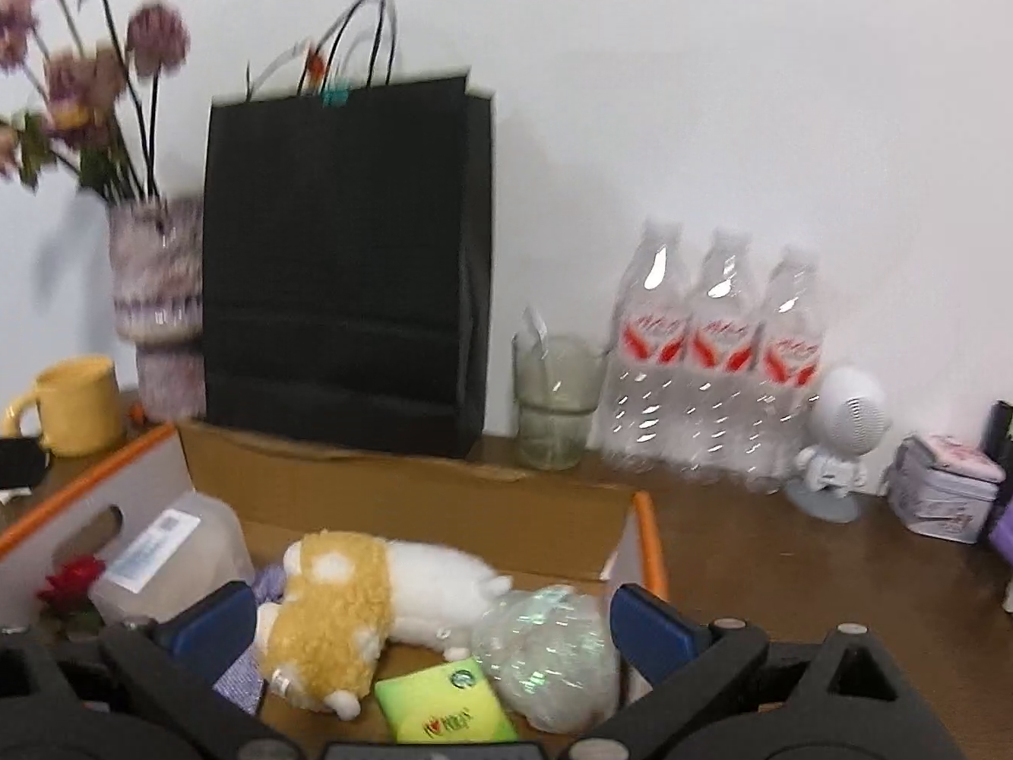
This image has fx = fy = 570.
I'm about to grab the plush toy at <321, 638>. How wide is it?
5.2 cm.
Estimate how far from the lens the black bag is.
42.8 cm.
